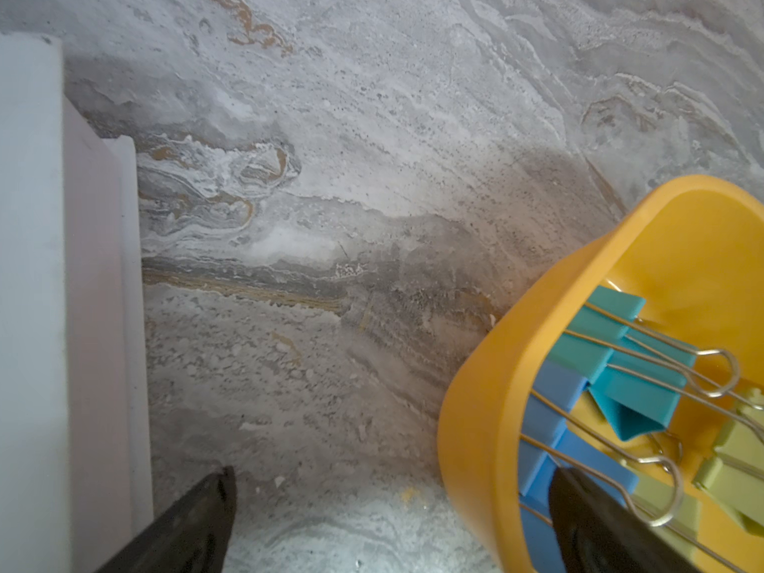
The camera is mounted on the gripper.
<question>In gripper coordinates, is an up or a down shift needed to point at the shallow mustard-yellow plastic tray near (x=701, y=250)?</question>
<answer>up</answer>
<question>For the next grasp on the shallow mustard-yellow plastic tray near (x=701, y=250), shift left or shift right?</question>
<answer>right</answer>
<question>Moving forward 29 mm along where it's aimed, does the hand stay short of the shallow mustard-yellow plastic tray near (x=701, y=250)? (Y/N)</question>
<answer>Y</answer>
